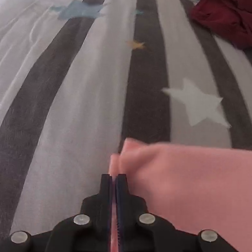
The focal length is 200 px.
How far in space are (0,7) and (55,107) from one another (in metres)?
0.303

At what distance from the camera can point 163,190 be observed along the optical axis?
0.121 metres

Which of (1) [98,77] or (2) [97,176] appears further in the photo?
(1) [98,77]

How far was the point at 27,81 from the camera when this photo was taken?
17.5 cm

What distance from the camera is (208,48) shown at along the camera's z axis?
0.268 m

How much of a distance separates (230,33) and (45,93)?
0.325m

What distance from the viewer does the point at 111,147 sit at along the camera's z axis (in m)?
0.146

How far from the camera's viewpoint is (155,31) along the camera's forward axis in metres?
0.264

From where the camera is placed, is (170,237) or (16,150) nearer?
(170,237)

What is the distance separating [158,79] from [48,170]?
0.136 metres

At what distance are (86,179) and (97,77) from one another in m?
0.100

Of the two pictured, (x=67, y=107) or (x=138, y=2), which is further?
(x=138, y=2)

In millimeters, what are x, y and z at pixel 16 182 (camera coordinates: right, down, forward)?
(-77, 40, 121)

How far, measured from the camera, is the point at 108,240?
67 mm

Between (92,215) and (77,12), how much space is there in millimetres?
304

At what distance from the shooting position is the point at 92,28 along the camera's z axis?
0.804 feet

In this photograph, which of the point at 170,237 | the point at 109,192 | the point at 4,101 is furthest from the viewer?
the point at 4,101

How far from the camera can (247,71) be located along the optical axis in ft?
0.847

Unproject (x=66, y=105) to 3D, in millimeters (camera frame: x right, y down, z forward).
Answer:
(-50, -18, 163)

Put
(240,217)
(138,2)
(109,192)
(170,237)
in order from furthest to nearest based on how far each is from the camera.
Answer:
1. (138,2)
2. (240,217)
3. (109,192)
4. (170,237)

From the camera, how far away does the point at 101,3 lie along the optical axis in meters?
0.304

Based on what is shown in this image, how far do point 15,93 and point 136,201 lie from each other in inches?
5.85

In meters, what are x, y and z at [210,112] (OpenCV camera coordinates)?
(0.085, -0.014, 0.186)
